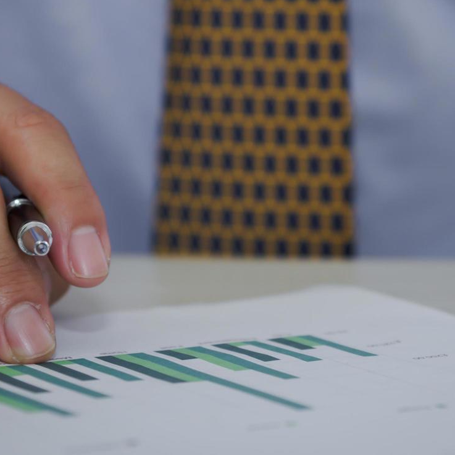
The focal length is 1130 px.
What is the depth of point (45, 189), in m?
0.329
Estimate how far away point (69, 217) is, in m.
0.322
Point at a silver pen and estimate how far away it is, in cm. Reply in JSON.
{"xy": [28, 226], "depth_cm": 30.9}
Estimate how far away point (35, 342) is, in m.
0.297
